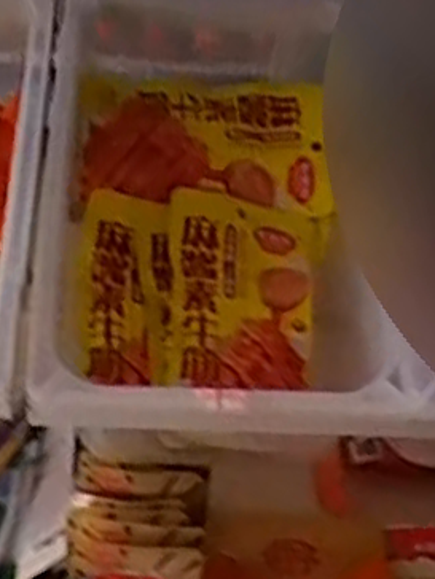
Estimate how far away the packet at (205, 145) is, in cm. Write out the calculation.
Edge pixels: (81, 139), (322, 149)
Real size ≈ 16.5 cm
Apparent size = √((322 - 81)² + (149 - 139)²) = 241 px
Focal length ≈ 980 px
Distance = focal length · real size / apparent size = 980 · 16.5 / 241 = 67.1 cm
